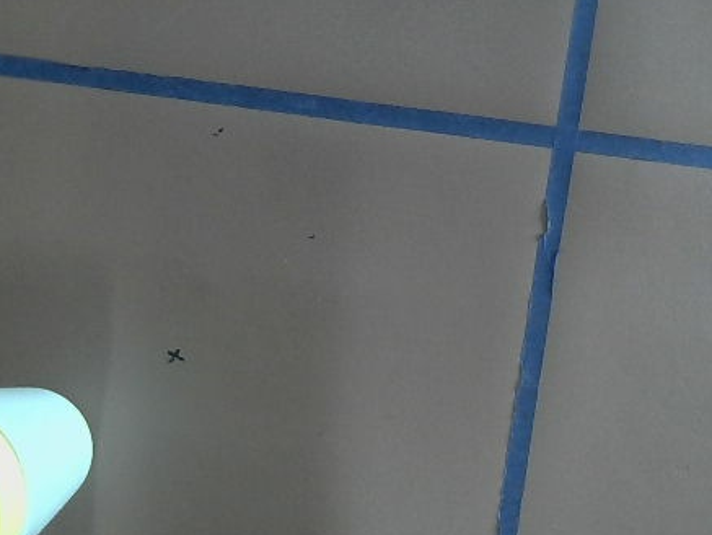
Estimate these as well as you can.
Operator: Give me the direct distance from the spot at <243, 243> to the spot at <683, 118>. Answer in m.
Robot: About 0.210 m apart.
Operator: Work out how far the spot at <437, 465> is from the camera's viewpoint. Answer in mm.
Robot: Maybe 347 mm.
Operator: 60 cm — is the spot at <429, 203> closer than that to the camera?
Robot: yes
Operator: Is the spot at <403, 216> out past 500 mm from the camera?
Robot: no
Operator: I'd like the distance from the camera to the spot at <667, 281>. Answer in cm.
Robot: Looks like 34.3 cm.
